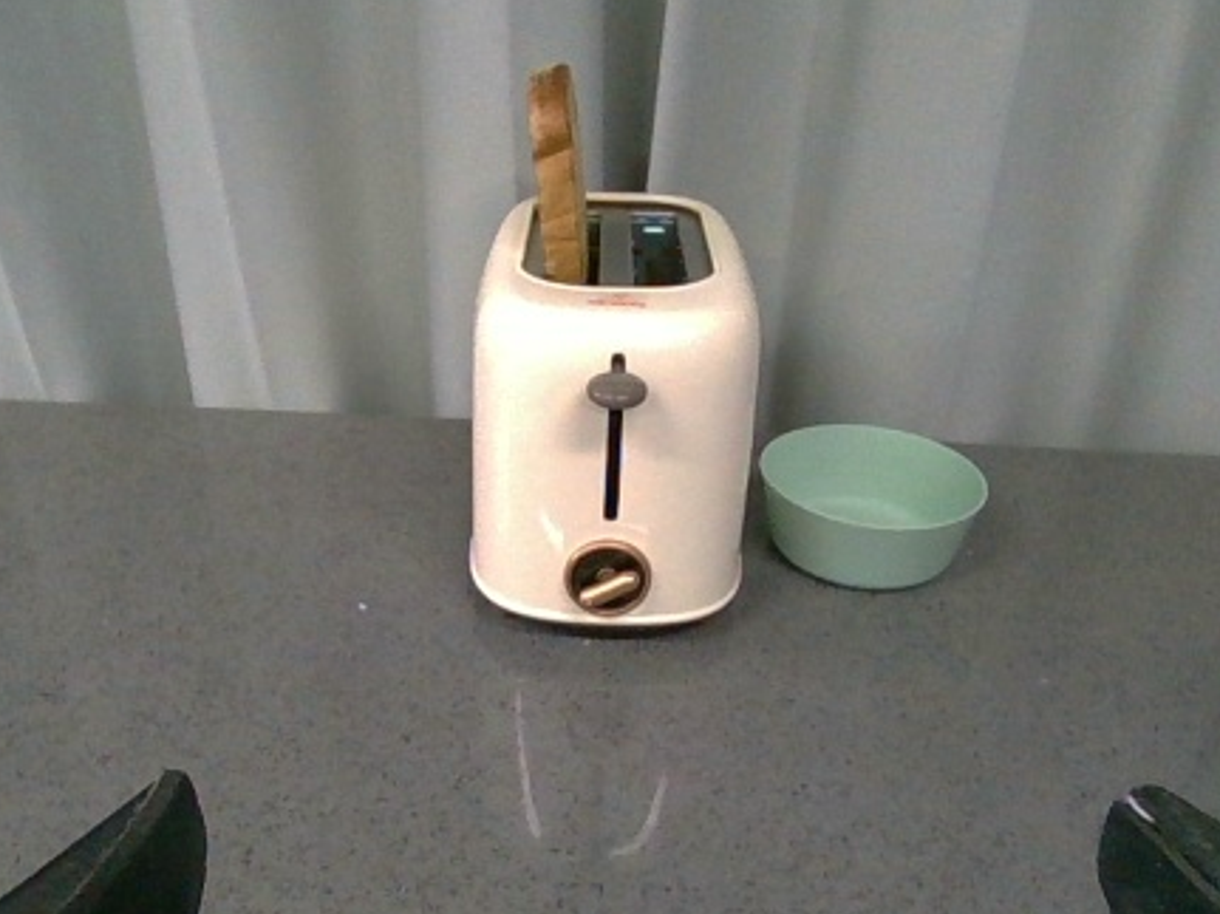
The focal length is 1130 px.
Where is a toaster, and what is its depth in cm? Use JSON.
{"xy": [615, 380], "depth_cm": 45.7}
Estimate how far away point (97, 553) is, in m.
0.620
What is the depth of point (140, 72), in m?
0.666
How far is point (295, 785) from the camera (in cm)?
46.2
